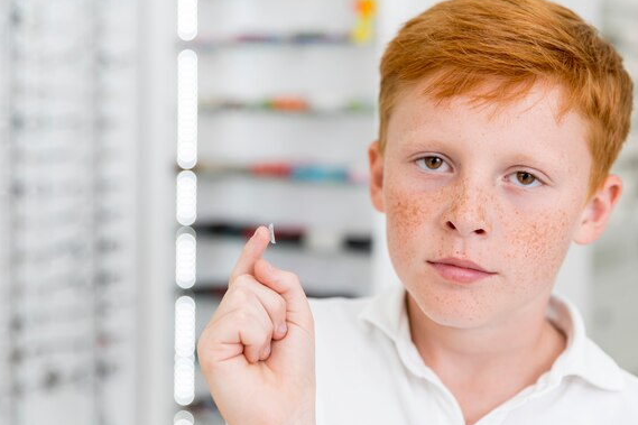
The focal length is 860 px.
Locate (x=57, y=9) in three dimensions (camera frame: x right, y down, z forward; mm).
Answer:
(-879, -683, 2899)

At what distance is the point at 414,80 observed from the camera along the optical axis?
1124 millimetres

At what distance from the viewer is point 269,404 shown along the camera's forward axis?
0.96 m

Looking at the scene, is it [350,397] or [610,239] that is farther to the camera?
[610,239]

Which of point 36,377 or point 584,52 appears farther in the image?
point 36,377

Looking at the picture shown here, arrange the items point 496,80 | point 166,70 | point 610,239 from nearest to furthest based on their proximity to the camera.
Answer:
point 496,80 < point 610,239 < point 166,70

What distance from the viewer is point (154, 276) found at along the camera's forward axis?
3311 mm

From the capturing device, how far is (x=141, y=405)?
3389mm

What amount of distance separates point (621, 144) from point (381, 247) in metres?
1.58

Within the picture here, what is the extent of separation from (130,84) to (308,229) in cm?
86

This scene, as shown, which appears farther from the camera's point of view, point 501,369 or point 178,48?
point 178,48

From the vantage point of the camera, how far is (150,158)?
3.29 meters

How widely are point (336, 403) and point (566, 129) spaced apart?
492 mm

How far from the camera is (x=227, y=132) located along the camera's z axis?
136 inches

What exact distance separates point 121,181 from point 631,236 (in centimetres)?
181

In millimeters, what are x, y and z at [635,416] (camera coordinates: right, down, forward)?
(426, 275, 1157)

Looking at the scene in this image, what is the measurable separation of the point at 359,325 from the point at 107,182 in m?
2.05

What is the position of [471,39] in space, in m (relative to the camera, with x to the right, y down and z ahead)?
(0.19, -0.22, 1.09)

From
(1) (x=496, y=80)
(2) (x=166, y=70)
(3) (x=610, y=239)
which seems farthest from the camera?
(2) (x=166, y=70)

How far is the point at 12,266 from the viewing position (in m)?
2.81

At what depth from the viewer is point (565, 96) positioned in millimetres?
1069

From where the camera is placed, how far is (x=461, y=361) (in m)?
1.21

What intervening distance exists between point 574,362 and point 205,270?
245 centimetres
